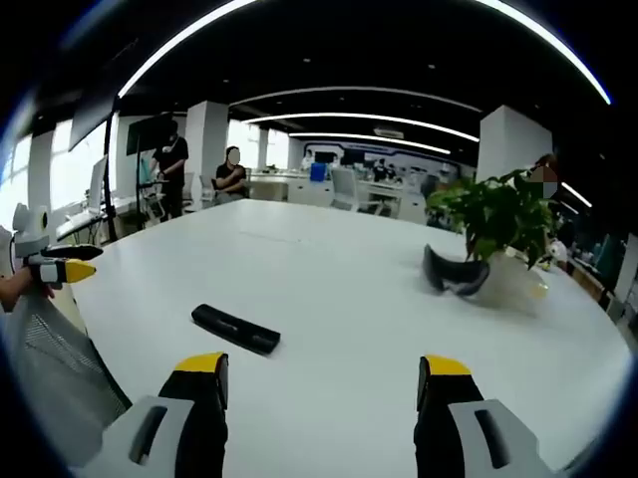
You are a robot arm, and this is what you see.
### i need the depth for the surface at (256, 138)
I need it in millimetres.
around 4984 millimetres

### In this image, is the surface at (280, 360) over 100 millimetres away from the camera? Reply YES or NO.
YES

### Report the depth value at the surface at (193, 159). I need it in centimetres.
around 316.8 centimetres

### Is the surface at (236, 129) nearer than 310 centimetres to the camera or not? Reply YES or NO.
NO

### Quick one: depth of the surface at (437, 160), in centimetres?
around 456.6 centimetres

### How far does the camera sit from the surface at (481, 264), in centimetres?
around 36.8 centimetres

